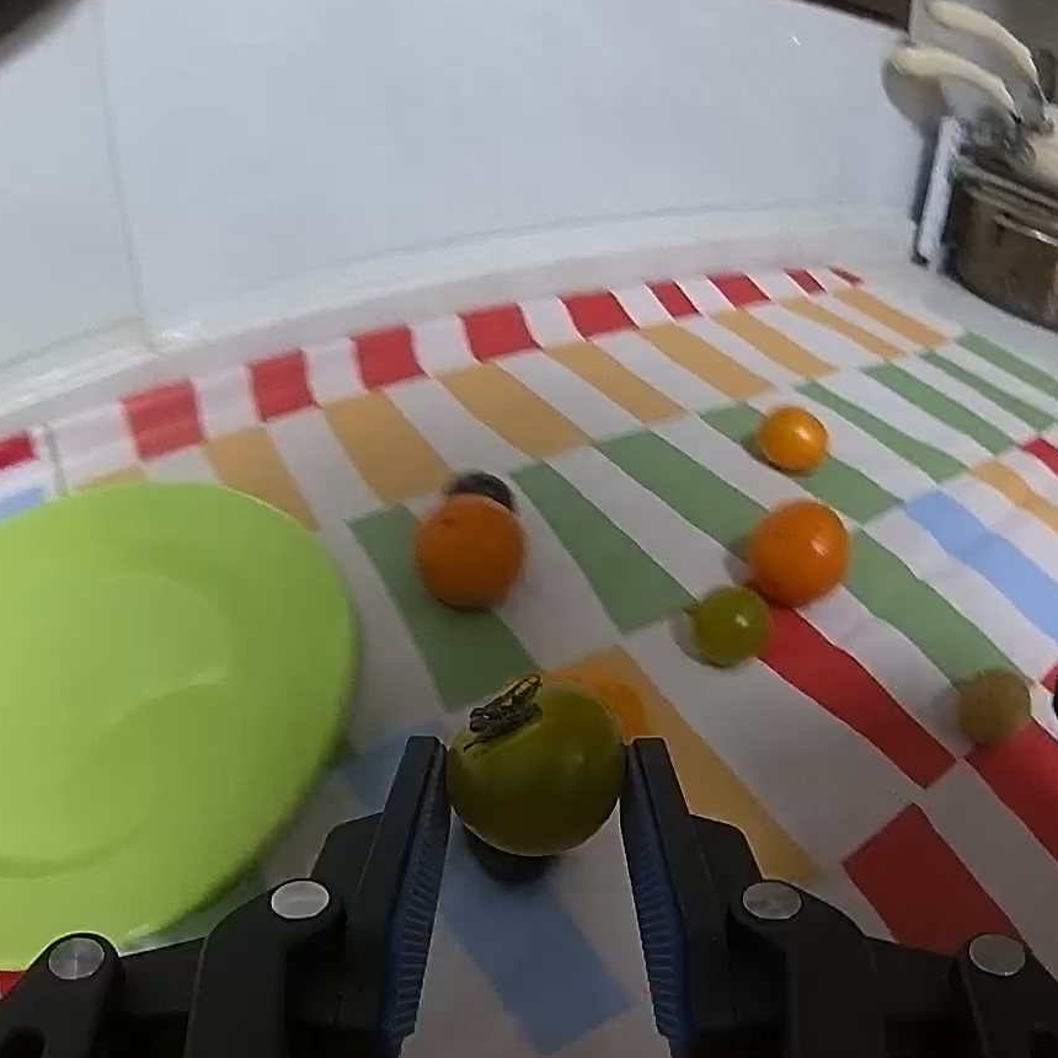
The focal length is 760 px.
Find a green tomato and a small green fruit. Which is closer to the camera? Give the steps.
Green tomato: pixel (538, 769), depth ≈ 11.1 cm
Small green fruit: pixel (731, 625), depth ≈ 25.0 cm
Depths: 11.1 < 25.0
Closer to the camera: green tomato
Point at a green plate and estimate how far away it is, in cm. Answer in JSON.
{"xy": [89, 717], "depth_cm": 22.9}
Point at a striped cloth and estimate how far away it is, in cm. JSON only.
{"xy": [1011, 840], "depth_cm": 20.1}
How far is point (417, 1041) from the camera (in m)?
0.161
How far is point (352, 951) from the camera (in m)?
0.071
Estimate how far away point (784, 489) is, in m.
0.347
